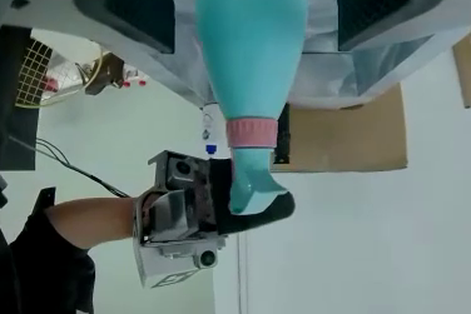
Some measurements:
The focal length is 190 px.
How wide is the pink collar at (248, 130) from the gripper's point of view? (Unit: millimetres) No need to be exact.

A grasp on the pink collar at (248, 130) requires a jaw opening of about 19 mm.

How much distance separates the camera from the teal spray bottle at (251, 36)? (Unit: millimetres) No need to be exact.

The camera's distance to the teal spray bottle at (251, 36) comes out to 107 mm.

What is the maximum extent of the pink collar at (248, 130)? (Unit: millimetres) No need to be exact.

Measured along its longest side, the pink collar at (248, 130) is about 32 mm.

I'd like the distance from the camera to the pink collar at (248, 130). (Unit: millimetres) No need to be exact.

Looking through the camera, the pink collar at (248, 130) is about 117 mm away.

